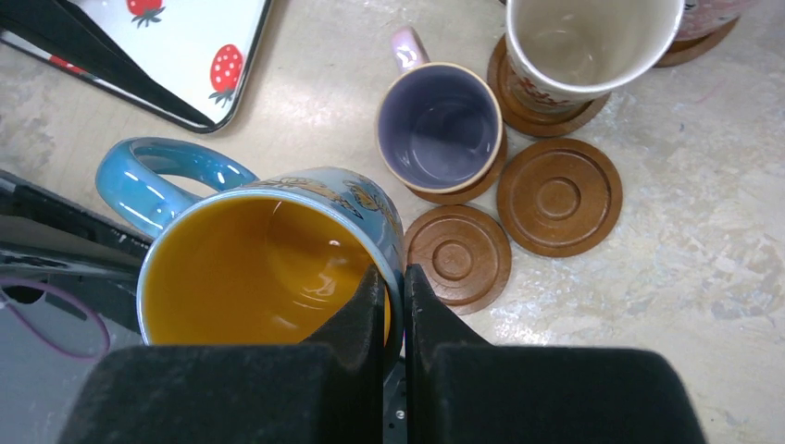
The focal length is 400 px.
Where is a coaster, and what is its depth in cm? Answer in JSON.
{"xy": [560, 184], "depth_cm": 36.8}
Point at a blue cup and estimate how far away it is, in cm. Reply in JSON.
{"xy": [336, 193], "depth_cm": 13.9}
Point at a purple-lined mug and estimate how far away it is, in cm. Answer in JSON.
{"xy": [440, 124], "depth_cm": 36.8}
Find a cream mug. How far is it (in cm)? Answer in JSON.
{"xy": [584, 43], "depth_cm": 34.3}
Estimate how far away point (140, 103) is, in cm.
44.5
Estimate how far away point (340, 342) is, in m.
0.08
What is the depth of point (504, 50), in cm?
36.2
